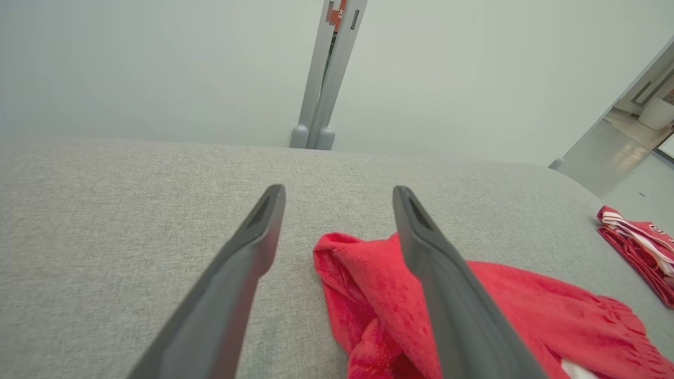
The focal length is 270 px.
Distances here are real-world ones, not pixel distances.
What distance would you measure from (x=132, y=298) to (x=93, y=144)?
0.196 meters

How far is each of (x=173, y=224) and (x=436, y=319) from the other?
0.690ft

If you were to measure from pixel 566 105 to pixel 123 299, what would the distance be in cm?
113.1

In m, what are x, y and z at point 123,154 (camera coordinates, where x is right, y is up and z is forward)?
(-0.214, 0.036, 0.260)

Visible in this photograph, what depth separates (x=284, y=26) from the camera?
477mm

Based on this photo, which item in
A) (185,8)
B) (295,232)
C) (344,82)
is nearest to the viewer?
(295,232)

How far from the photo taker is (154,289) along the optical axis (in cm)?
17.3

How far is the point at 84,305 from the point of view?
6.09 inches

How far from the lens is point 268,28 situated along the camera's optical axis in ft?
1.550

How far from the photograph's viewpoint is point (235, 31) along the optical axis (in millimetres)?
462

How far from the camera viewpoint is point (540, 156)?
986mm

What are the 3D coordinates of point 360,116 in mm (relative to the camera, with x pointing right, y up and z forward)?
(59, 183, 661)

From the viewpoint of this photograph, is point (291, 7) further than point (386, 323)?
Yes

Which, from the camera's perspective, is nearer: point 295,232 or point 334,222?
point 295,232

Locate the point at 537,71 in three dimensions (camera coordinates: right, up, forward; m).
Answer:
(0.539, 0.315, 0.701)

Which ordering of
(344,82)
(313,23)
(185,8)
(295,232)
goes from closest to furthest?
(295,232) < (185,8) < (313,23) < (344,82)

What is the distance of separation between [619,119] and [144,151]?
4.754 m

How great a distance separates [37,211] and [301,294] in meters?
0.209

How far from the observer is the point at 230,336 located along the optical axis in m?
0.064

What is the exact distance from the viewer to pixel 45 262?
0.541ft

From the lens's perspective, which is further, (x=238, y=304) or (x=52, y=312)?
(x=52, y=312)

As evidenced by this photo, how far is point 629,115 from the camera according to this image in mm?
3271

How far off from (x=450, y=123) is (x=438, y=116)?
0.054 meters
